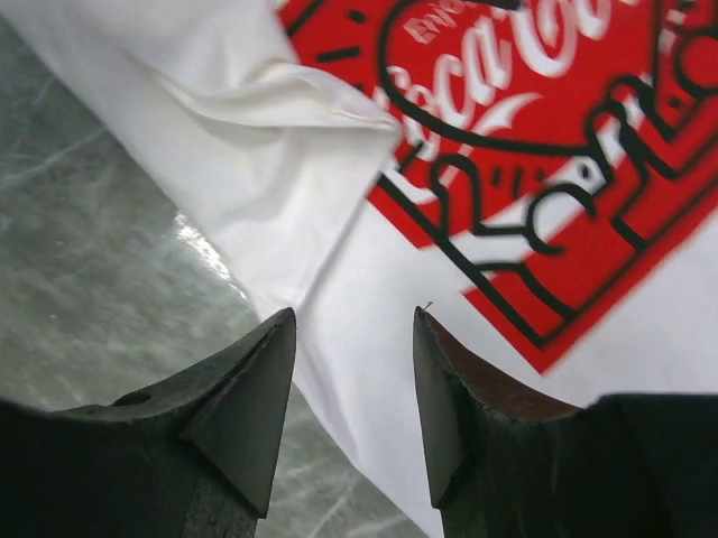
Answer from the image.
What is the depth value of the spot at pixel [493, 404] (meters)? 0.072
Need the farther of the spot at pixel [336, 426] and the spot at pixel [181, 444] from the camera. spot at pixel [336, 426]
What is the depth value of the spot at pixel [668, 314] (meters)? 0.253
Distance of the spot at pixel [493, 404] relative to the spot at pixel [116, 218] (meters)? 0.255
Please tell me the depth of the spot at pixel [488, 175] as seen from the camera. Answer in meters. 0.249
